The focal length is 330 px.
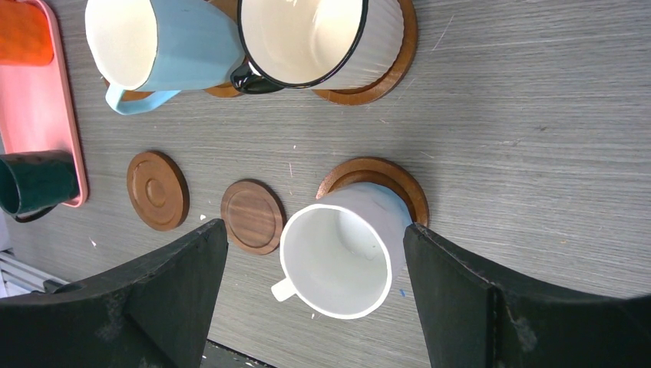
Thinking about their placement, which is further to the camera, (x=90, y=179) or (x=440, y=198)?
(x=90, y=179)

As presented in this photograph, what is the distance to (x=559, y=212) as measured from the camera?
0.25 metres

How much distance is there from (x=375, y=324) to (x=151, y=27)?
1.089 feet

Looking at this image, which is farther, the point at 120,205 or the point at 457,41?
the point at 120,205

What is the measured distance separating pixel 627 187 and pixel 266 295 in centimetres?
35.9

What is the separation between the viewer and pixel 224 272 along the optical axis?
43.2 centimetres

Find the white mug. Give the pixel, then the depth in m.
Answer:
(342,257), 0.316 m

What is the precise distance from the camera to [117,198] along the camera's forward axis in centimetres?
50.0

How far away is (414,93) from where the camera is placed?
0.28 meters

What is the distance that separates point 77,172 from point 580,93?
2.058ft

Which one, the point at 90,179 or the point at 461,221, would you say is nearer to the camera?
the point at 461,221

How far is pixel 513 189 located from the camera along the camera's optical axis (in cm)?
25.9

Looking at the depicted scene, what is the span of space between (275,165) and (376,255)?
141 millimetres

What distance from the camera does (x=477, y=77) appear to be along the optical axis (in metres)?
0.25

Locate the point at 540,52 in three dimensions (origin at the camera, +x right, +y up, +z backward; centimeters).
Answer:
(15.4, 9.6, -23.1)

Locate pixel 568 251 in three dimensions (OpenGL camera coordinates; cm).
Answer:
(19.0, -4.9, -25.2)

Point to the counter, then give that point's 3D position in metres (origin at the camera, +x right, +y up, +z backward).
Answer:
[499, 115], at (0.136, 0.056, -0.252)

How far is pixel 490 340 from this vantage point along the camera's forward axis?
7.5 cm

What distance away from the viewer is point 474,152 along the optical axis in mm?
266
